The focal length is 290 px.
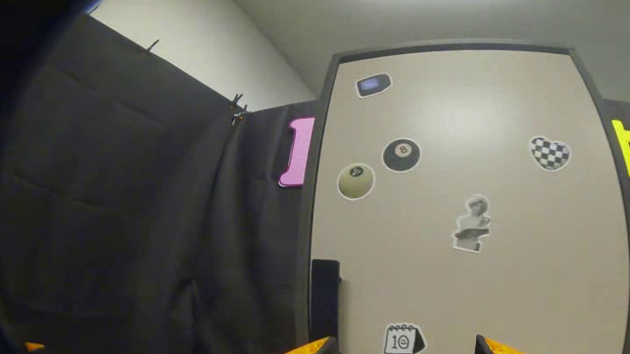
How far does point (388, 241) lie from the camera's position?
0.28 metres

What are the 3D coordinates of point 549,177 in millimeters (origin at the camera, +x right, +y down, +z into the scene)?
(236, -10, 213)

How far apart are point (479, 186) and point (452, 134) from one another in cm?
8.0

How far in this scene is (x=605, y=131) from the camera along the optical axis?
0.618 feet

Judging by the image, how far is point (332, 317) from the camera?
0.25 meters

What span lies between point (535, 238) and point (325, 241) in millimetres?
228

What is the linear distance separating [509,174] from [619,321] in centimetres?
22.5

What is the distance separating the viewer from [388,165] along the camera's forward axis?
313mm

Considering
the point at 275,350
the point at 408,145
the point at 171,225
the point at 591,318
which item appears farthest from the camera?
the point at 171,225

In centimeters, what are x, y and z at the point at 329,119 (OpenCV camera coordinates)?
(1.6, -9.2, 38.9)

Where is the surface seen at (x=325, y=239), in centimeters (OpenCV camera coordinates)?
(1.1, 8.0, 31.4)

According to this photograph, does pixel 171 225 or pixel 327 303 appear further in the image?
pixel 171 225

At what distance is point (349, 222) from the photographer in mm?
308

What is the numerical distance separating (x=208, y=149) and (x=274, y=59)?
135.6 cm

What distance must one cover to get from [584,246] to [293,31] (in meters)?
2.25

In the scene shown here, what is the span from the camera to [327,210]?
1.077ft

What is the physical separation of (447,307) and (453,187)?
14.2cm

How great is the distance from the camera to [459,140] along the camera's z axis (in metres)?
0.28

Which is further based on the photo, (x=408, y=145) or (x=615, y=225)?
(x=408, y=145)

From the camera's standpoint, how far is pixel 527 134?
244mm

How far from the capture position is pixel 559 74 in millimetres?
247

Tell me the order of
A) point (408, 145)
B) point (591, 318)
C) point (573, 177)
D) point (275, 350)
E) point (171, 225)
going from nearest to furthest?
point (591, 318) < point (573, 177) < point (408, 145) < point (275, 350) < point (171, 225)

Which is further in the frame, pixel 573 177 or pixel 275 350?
pixel 275 350
